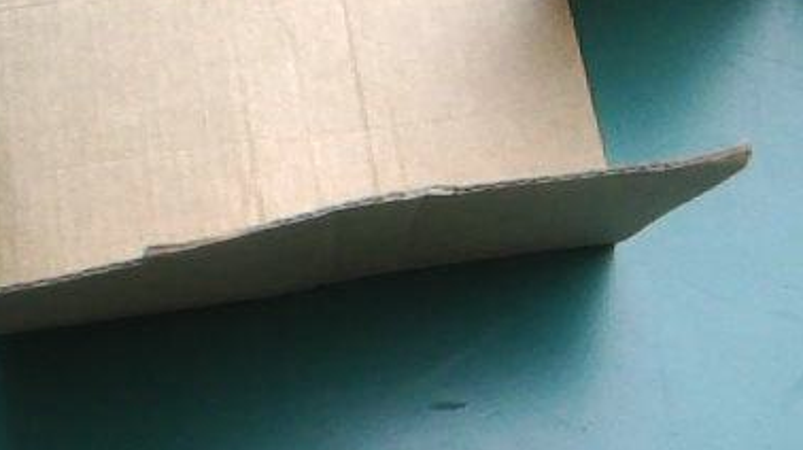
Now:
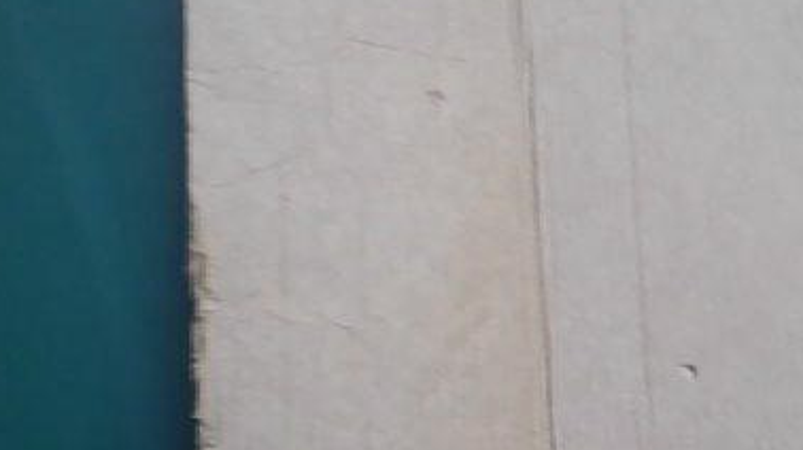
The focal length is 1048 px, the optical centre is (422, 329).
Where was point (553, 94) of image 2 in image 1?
out of view
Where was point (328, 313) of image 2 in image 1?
out of view
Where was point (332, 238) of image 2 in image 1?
out of view
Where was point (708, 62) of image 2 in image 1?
out of view
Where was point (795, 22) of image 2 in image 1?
out of view
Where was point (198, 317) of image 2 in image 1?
out of view
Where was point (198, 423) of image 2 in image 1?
out of view
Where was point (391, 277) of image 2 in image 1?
out of view
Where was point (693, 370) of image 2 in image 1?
out of view
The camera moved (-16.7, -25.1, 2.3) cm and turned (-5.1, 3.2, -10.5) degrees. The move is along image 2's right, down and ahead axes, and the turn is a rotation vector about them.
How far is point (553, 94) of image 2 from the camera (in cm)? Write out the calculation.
Match in image 1: out of view, so can't triangulate
Depth by eye ≈ 31.4 cm
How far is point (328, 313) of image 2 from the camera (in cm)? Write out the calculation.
Match in image 1: out of view, so can't triangulate
Depth by eye ≈ 29.2 cm
